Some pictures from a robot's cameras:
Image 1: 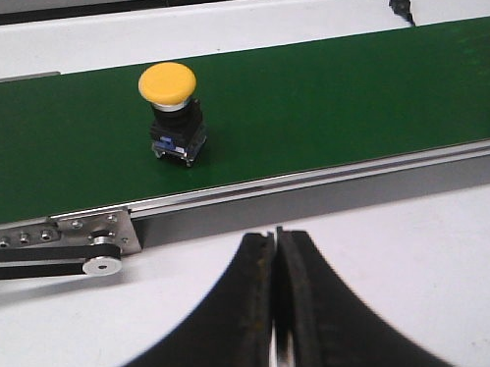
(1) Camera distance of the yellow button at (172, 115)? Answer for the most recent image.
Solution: 0.331 m
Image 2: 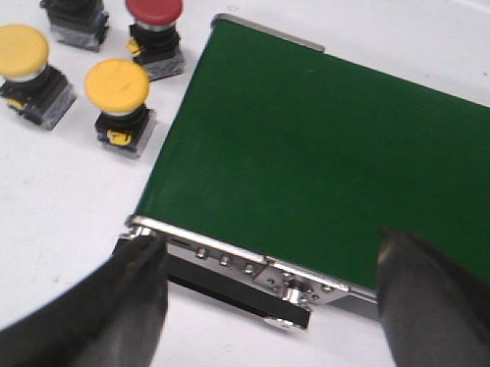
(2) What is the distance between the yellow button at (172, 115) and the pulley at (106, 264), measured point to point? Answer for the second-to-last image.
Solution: 0.124 m
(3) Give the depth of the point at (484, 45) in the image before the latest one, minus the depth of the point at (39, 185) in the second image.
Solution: 0.096 m
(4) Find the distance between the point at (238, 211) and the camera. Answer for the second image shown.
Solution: 0.282 m
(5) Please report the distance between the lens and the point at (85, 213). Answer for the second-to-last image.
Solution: 0.357 m
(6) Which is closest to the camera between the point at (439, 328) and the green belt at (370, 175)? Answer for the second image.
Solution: the point at (439, 328)
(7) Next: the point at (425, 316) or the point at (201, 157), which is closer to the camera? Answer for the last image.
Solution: the point at (425, 316)
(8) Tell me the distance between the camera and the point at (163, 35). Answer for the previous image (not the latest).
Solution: 0.574 m
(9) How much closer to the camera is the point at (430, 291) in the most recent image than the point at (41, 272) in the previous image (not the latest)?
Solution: 0.274 m
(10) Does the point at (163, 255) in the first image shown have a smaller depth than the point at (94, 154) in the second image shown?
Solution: no
